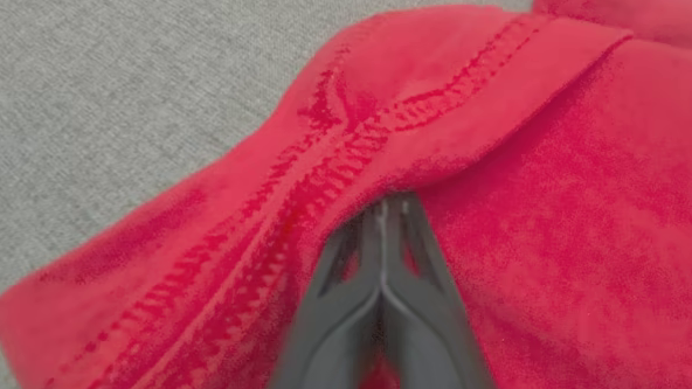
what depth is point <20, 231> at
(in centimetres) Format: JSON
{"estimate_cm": 14.9}
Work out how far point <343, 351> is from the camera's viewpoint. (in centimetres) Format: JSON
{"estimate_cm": 7.3}
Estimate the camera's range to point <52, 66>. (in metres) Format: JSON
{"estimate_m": 0.182}
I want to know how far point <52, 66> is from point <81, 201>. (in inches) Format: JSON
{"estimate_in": 2.4}
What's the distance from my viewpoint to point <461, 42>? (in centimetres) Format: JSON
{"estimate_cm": 11.1}
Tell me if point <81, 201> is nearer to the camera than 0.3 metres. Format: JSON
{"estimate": true}
